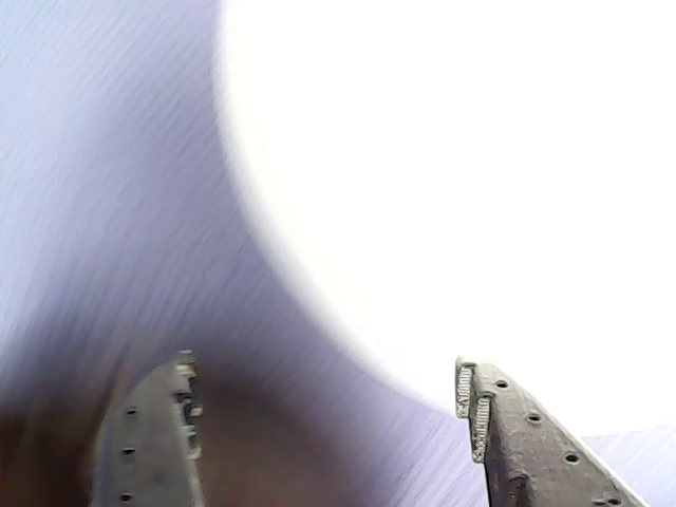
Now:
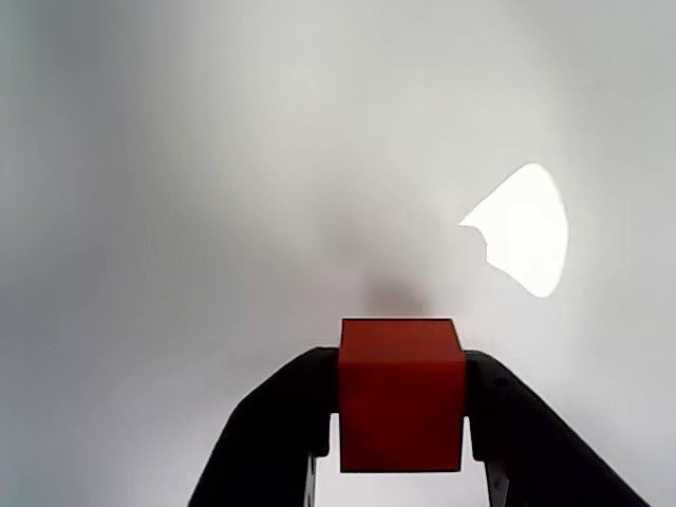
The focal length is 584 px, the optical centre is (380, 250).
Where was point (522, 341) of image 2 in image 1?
out of view
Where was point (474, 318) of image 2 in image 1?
out of view
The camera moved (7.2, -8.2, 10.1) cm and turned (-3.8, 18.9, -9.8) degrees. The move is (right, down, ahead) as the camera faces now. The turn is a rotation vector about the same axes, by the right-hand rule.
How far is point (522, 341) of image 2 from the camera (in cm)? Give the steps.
In image 1: out of view, so can't triangulate
Estimated depth ~ 14.5 cm
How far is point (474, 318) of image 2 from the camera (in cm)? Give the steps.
In image 1: out of view, so can't triangulate
Estimated depth ~ 14.3 cm
